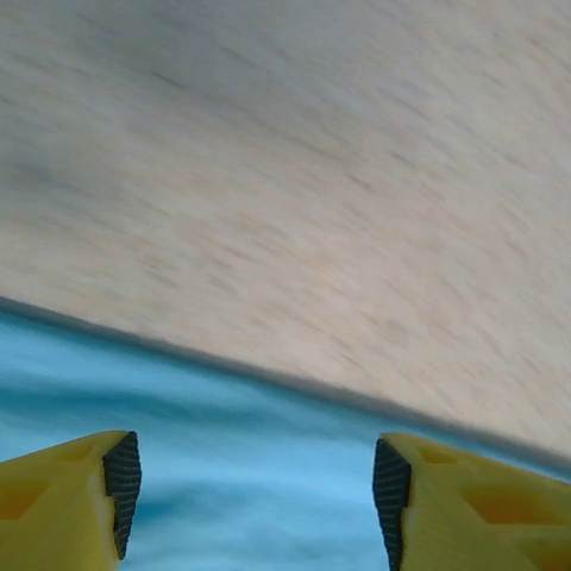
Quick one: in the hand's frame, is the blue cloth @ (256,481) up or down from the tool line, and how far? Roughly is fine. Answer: It's 3in down.
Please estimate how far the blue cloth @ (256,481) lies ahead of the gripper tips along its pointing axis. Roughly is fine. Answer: 2in along the approach axis.
